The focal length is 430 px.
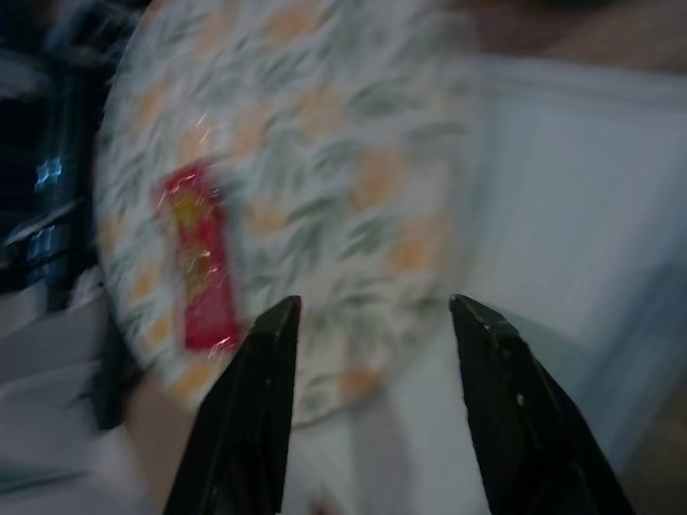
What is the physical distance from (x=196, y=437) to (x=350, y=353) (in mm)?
90

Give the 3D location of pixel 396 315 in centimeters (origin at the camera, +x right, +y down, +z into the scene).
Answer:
(1.6, 2.0, 14.1)

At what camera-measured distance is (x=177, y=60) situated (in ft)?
0.66

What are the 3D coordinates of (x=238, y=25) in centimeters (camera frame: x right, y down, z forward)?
(-4.5, -9.5, 17.4)

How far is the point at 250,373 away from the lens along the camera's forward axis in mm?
76

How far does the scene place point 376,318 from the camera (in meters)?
0.15

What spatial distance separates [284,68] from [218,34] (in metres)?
0.03

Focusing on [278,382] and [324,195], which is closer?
[278,382]

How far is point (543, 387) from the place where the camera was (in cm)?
7.4

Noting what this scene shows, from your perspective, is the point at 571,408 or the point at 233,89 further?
the point at 233,89

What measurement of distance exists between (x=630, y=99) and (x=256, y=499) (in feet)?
0.51

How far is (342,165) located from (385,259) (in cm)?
4.1

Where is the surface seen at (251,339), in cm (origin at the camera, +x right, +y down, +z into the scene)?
(-1.9, 1.7, 8.4)

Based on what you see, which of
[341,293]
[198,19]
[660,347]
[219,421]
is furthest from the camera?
[198,19]

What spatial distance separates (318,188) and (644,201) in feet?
0.36

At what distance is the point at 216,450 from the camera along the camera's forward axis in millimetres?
63

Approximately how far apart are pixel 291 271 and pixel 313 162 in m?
0.04

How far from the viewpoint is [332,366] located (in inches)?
6.20

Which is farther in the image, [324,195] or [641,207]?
[324,195]

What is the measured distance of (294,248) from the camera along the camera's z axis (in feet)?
0.56

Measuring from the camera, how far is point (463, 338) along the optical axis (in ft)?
0.31

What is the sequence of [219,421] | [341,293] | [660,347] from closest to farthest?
[219,421]
[660,347]
[341,293]

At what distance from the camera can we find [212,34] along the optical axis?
0.613 feet
